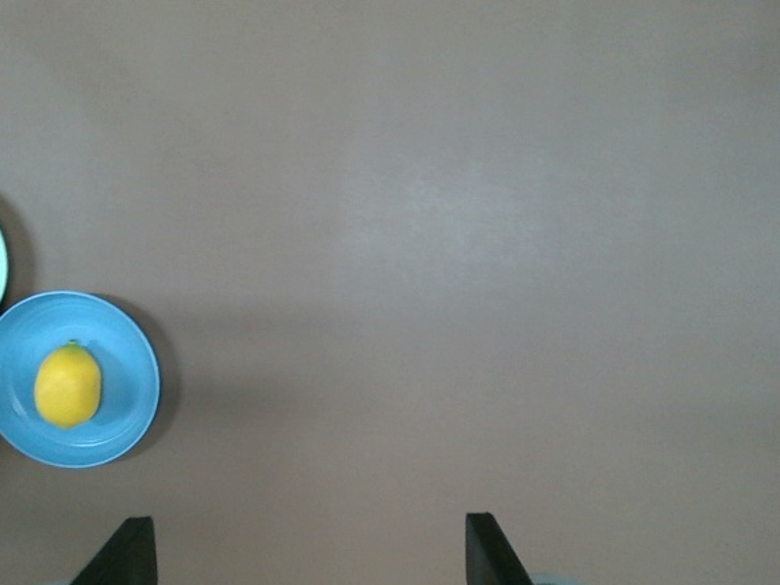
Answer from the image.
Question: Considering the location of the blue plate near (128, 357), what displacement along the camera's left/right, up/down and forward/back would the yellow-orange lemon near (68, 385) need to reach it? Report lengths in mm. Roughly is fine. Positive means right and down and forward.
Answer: [42, -25, 49]

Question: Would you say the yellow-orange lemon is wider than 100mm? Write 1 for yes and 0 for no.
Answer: 0

